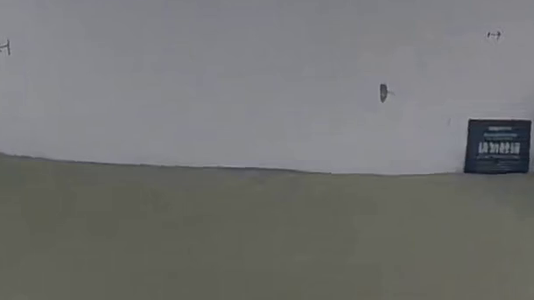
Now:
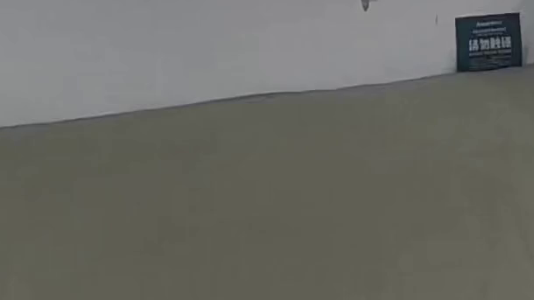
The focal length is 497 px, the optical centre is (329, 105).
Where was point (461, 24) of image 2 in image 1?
[474, 126]
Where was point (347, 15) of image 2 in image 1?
[363, 104]
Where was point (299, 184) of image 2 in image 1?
[297, 259]
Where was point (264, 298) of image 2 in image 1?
out of view
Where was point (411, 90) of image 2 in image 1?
[417, 184]
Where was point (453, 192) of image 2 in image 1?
[449, 286]
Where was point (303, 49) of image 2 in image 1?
[316, 131]
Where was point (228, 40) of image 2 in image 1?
[244, 111]
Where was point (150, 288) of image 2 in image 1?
out of view
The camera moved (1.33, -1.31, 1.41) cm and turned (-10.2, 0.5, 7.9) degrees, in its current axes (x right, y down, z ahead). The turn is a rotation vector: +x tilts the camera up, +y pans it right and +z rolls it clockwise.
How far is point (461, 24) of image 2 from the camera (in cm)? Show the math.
Same point in image 1: (474, 126)
Lens distortion: small
With the camera's turn undone = (474, 126) rotated by (10.2, -0.5, -7.9) degrees = (466, 17)
Parallax in y = 17 − 24 = -7 px, too small to triangulate
Depth by eye ≈ 118.1 cm
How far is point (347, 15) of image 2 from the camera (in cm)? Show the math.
Same point in image 1: (363, 104)
Lens distortion: small
With the camera's turn undone = (363, 104) rotated by (10.2, -0.5, -7.9) degrees = (353, 10)
Parallax in x = 353 − 347 = 6 px, too small to triangulate
Depth by eye ≈ 114.8 cm
